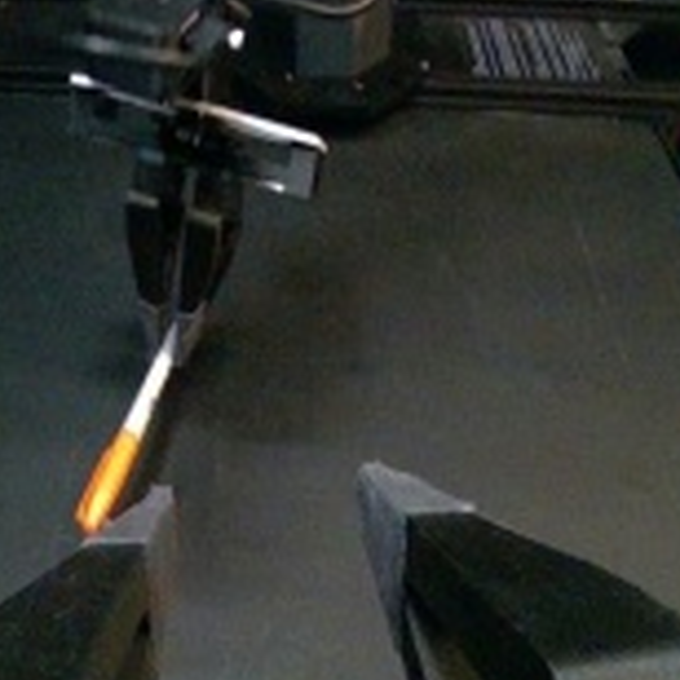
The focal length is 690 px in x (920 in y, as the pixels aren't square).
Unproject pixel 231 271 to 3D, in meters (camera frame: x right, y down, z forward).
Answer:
(-0.083, -0.039, 0.523)

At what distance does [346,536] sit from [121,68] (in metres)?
0.223

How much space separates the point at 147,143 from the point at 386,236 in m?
0.247

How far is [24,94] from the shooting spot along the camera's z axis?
655 mm

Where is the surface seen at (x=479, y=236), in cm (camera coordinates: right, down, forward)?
(10.9, -6.1, 57.5)

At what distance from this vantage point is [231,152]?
368mm

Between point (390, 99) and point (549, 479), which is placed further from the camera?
point (390, 99)

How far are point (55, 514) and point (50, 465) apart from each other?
0.096 ft

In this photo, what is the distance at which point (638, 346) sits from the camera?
51.3 centimetres

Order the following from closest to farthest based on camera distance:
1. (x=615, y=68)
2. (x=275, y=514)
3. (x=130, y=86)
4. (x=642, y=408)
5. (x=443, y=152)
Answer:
(x=130, y=86) → (x=275, y=514) → (x=642, y=408) → (x=443, y=152) → (x=615, y=68)

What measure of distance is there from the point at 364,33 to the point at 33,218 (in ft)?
1.049

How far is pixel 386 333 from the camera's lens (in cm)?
49.9

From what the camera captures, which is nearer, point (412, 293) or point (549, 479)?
point (549, 479)

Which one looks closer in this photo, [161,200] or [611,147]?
[161,200]

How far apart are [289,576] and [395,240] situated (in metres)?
0.252

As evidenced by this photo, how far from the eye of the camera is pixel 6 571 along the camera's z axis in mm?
359

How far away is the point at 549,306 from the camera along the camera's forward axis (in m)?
0.531

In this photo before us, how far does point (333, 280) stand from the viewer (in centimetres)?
52.7

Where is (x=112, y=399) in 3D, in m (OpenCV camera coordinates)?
(-0.149, 0.029, 0.439)

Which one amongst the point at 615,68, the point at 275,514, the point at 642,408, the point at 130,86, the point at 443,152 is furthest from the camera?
the point at 615,68

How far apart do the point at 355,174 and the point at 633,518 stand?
0.309m

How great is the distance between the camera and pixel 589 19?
2.708 feet

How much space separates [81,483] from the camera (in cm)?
39.9
